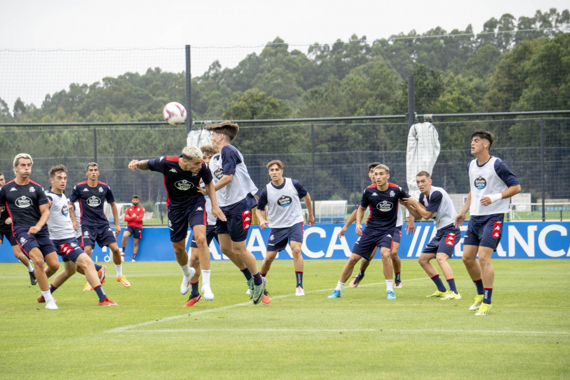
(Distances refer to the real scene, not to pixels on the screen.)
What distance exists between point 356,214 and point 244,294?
291 cm

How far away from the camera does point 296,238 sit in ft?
71.1

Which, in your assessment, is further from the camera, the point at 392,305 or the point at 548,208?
the point at 548,208

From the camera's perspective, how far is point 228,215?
17.2m

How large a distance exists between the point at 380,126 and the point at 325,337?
129 ft

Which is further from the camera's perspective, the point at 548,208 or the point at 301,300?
the point at 548,208

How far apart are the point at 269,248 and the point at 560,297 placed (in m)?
5.38

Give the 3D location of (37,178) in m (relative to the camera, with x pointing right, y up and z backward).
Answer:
(-9.86, 0.47, -49.19)

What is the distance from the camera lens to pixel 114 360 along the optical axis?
35.7 feet

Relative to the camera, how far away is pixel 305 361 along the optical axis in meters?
10.6

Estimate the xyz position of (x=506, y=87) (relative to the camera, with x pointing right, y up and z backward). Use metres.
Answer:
(12.67, 5.86, -70.62)

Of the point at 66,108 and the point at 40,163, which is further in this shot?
the point at 66,108

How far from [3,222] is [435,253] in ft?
37.5

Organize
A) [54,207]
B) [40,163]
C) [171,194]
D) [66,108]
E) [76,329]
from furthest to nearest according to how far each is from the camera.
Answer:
[66,108] > [40,163] > [54,207] > [171,194] > [76,329]

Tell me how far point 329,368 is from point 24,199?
935 centimetres

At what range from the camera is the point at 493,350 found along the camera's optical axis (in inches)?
439

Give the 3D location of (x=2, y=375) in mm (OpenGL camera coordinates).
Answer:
(-2302, -1516, -10062)

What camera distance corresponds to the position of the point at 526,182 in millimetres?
42844

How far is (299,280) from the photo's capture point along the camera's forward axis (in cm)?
2064

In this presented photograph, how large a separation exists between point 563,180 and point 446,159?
6.29m

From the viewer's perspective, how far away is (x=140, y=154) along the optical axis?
5500cm

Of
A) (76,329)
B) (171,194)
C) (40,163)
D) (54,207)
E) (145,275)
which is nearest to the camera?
(76,329)

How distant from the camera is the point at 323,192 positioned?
42.8m
